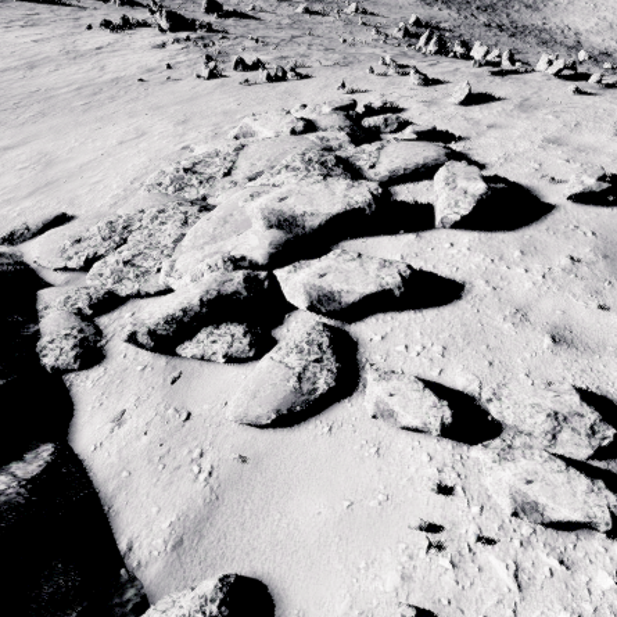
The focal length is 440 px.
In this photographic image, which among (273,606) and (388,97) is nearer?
(273,606)

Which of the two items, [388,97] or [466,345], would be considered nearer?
[466,345]

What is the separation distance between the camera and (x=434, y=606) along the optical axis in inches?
81.9

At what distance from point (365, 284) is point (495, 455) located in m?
1.86

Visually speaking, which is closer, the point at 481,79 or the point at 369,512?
the point at 369,512

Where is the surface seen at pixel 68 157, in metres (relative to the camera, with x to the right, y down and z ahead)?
(-5.21, -3.31, 10.46)

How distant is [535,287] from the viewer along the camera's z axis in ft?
12.2

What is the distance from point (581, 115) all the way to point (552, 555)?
788cm

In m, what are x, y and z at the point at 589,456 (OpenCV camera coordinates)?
(1.62, 0.85, 2.37)

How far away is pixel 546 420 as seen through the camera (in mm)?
2453

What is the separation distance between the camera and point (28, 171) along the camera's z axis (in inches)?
400

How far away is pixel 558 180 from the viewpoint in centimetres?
540

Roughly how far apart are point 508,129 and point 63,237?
710cm

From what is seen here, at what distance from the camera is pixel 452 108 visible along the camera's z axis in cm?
896

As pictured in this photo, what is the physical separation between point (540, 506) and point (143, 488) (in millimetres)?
2498

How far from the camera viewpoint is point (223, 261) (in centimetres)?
455

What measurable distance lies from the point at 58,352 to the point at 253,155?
4156mm

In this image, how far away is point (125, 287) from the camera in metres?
5.20

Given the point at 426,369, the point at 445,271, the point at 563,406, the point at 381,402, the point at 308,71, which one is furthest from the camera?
the point at 308,71

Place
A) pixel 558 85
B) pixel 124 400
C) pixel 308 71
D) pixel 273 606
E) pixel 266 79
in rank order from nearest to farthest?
pixel 273 606
pixel 124 400
pixel 558 85
pixel 266 79
pixel 308 71

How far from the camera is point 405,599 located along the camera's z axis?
2.14 m

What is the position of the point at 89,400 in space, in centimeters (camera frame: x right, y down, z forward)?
(-185, 79, 399)

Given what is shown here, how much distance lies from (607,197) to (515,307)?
226 cm
